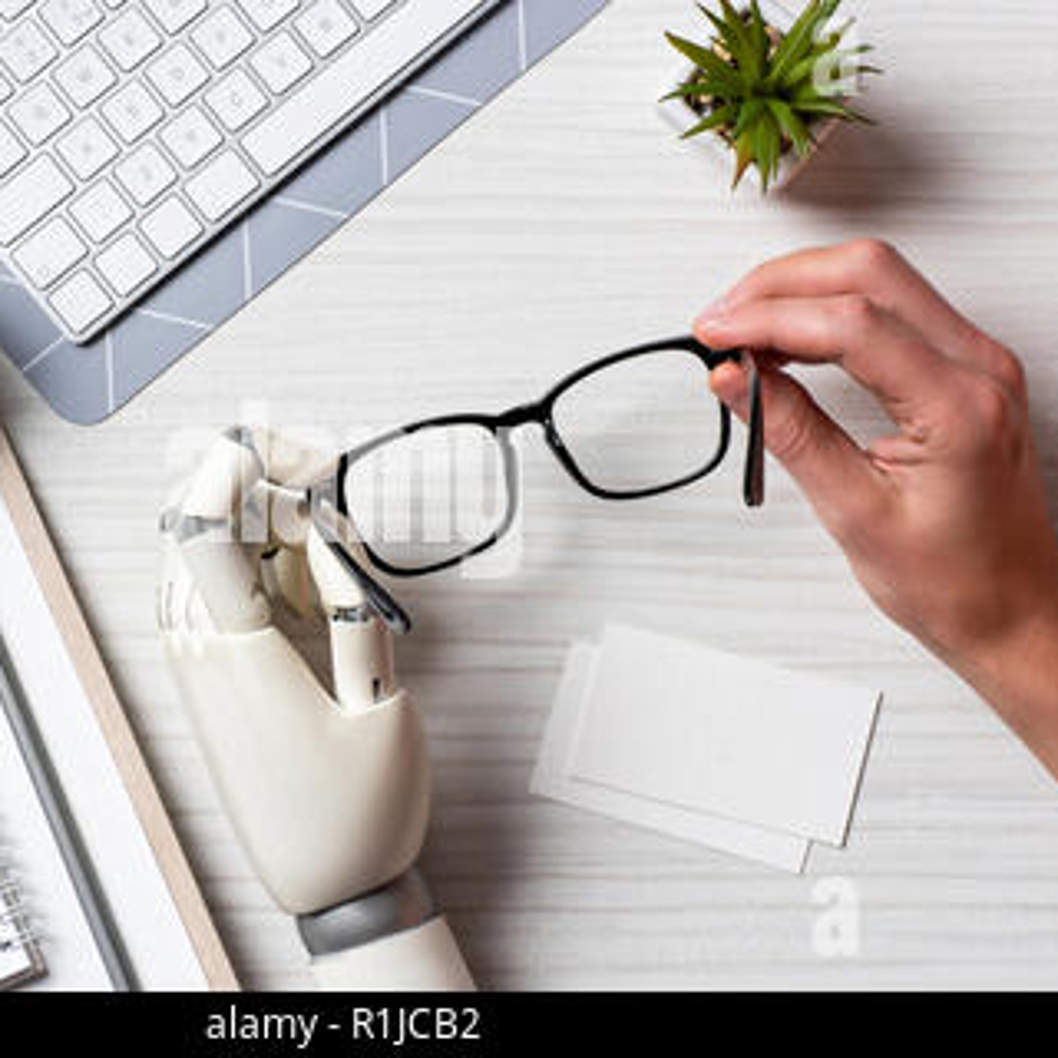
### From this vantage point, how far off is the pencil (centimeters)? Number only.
63.1

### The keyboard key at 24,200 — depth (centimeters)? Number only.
64.1

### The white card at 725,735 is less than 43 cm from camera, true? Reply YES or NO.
NO

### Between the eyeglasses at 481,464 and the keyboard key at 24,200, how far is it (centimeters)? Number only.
16.3

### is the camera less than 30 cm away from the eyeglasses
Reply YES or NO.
NO

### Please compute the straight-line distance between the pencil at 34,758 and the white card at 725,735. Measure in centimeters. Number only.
21.2

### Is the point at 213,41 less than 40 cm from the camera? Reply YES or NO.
NO

